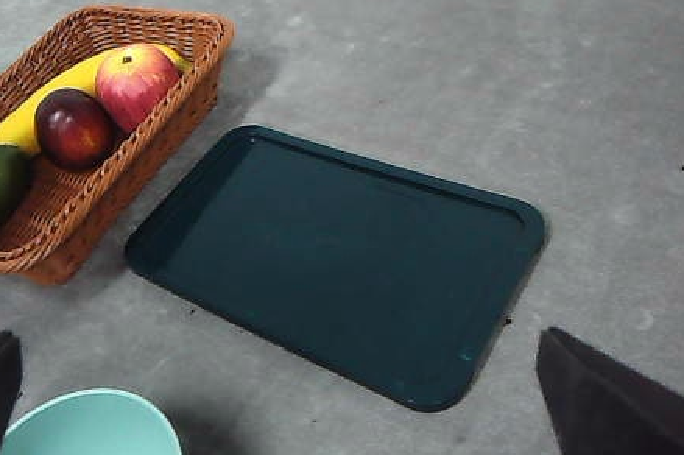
Do I correct left or right to get aligned with the dark flat tray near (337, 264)?
Right.

if the hand moves 23 in straight ahead, does it still fall short of the dark flat tray
(Y/N)
N.

